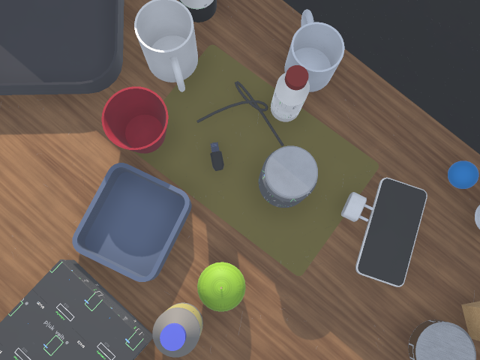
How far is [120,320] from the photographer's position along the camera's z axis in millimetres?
613

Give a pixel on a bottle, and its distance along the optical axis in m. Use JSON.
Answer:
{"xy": [178, 330], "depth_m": 0.548}

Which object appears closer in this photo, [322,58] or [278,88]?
[278,88]

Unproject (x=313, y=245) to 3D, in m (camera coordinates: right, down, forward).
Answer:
(0.111, 0.099, 0.698)

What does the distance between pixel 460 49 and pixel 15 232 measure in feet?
3.211

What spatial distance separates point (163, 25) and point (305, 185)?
0.333 m

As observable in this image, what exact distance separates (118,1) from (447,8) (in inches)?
26.87

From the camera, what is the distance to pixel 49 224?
0.692 m

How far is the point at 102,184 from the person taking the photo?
665mm

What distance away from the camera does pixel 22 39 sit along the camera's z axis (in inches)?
29.09

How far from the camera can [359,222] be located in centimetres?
70.6

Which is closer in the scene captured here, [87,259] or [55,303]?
[55,303]

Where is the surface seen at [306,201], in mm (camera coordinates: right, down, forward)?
(101, 33, 709)

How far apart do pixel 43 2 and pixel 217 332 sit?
0.588m

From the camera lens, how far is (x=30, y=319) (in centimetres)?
61.0

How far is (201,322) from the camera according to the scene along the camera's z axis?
0.637 meters

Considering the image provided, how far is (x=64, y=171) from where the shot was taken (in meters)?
0.707
